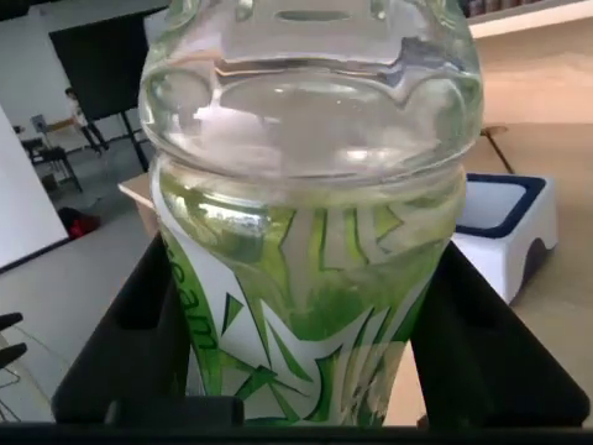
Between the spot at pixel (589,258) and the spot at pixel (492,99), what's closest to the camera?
The spot at pixel (589,258).
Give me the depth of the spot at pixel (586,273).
34.9 cm.
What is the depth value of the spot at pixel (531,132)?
64.0 cm.
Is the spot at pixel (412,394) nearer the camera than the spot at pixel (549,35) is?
Yes.
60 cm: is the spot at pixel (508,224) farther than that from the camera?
No.
